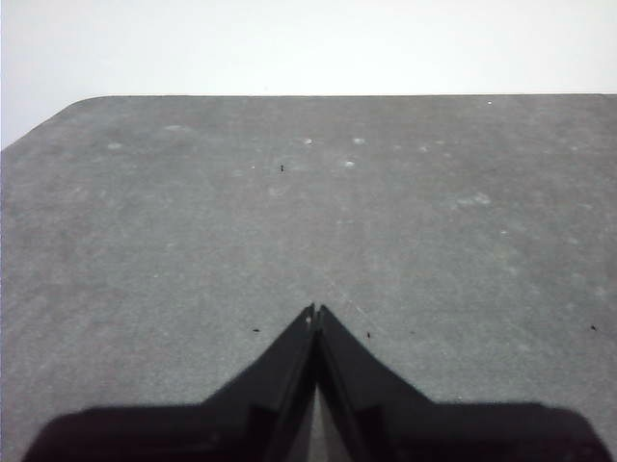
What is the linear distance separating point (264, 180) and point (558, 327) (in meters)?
0.300

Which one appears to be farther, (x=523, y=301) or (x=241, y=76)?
(x=241, y=76)

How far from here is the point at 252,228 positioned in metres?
0.384

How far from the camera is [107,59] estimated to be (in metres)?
0.690

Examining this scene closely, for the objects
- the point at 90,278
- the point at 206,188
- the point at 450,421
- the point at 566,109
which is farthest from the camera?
the point at 566,109

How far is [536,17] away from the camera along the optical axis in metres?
0.663

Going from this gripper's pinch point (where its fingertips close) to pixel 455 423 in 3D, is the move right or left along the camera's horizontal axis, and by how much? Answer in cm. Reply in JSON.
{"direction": "right", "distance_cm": 1.7}

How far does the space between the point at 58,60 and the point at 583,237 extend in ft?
2.484

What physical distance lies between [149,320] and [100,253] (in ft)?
0.319

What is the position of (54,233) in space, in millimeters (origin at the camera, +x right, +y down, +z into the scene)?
(-224, 1, 378)

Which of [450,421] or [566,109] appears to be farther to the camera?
[566,109]

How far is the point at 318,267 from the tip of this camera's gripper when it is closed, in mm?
205

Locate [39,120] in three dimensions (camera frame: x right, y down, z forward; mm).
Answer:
(-466, -187, 741)

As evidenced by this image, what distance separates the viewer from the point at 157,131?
1.922 ft

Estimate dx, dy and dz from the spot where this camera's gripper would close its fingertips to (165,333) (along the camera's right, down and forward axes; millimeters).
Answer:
(-96, 38, 149)

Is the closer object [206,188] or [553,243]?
[553,243]

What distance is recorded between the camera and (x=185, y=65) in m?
0.698

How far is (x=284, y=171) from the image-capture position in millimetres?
481

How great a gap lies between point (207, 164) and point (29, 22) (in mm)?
422

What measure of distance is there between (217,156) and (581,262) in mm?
384

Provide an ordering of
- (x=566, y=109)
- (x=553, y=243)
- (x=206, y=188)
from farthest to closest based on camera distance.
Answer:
(x=566, y=109)
(x=206, y=188)
(x=553, y=243)

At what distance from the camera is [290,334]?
110 mm

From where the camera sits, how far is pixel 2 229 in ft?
1.255

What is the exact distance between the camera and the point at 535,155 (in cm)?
51.5

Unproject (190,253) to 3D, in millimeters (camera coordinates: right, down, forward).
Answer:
(-101, 18, 353)

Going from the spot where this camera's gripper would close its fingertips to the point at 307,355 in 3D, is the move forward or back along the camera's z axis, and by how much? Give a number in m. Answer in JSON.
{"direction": "back", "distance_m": 0.026}

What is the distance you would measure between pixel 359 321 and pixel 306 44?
1.736 feet
